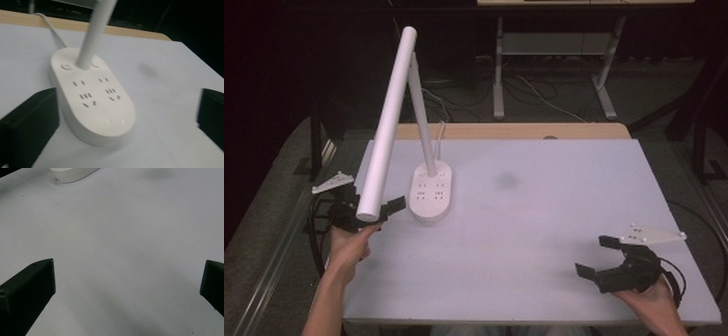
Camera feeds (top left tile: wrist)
<question>Distance of the stem at (93, 38) from the lens? (Unit: cm) Return JSON.</question>
<answer>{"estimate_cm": 21.1}</answer>
<question>Could you work out the distance between the stem at (93, 38) and pixel (112, 127)? (Unit: cm) Return JSON.</question>
<answer>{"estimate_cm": 12.3}</answer>
<question>Is pixel (112, 127) at a shallower depth than pixel (144, 38)? Return JSON.</question>
<answer>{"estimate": true}</answer>
<question>Is pixel (194, 87) or pixel (161, 113) the nearer one? Return JSON.</question>
<answer>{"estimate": "pixel (161, 113)"}</answer>
<question>Can you tell me whether pixel (142, 78) or pixel (107, 15) is closer to the camera? Return JSON.</question>
<answer>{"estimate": "pixel (107, 15)"}</answer>
